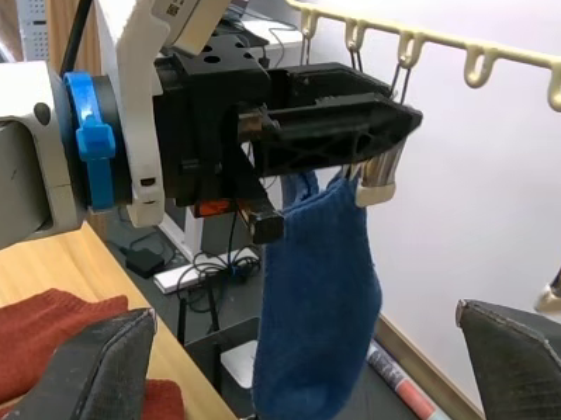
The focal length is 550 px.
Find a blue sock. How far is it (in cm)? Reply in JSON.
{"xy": [322, 287], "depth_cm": 32.0}
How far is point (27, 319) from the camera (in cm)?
41.0
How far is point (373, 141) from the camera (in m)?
0.232
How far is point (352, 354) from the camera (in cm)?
35.5
